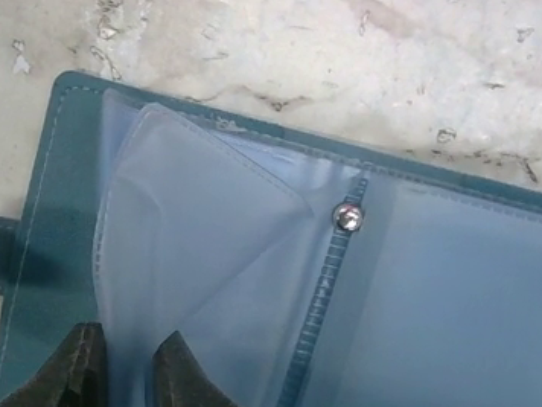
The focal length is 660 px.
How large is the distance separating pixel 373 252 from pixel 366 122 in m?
0.031

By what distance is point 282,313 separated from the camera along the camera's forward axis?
0.515ft

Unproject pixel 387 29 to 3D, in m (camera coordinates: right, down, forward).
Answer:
(0.026, -0.040, 0.162)

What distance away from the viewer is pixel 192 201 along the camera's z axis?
0.153 meters

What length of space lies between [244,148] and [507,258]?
2.53 inches

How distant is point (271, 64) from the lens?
163mm

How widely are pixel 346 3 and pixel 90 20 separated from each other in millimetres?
62

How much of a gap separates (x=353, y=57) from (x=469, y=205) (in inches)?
1.69

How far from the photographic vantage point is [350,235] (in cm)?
15.7

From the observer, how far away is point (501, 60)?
0.162 metres

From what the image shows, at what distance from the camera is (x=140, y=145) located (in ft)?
0.506

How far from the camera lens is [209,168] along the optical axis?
0.506 ft

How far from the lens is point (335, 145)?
0.528 ft

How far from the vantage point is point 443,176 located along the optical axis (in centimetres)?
16.1

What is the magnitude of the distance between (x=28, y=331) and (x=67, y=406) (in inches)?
3.33

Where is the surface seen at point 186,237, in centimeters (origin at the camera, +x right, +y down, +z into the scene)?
(-2.0, 0.8, 15.2)

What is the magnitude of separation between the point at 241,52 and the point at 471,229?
67mm

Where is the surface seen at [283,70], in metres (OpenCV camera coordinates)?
(0.002, -0.031, 0.163)
